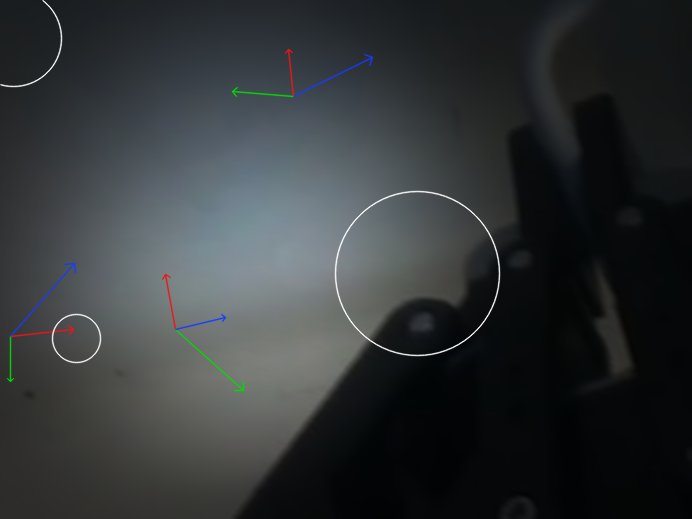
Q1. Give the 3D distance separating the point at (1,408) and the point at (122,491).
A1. 6.1 cm.

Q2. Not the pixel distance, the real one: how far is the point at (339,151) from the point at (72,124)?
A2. 10.2 cm.

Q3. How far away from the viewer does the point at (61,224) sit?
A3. 49.2 cm.

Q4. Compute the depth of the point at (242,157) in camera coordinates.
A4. 51.2 cm.

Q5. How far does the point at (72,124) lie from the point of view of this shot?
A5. 48.3 cm.

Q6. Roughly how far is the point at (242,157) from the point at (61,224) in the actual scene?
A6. 7.1 cm.

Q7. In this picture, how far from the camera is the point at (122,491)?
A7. 53.3 cm.

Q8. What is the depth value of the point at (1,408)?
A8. 50.3 cm.

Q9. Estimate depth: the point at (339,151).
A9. 52.6 cm.

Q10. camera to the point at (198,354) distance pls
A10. 52.8 cm.

